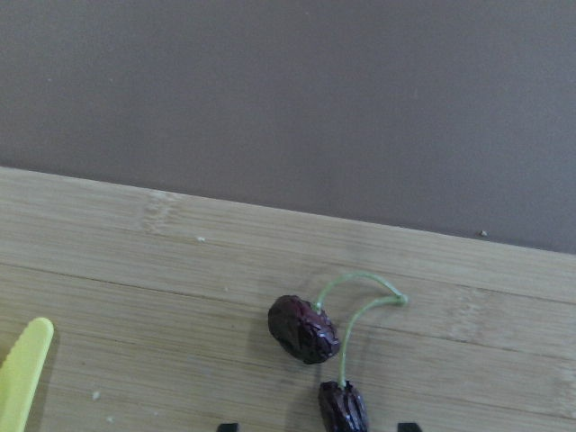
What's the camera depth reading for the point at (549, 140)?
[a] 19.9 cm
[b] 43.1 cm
a
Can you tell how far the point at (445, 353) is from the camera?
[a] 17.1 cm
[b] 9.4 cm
a
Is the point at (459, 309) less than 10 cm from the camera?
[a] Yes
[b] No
b
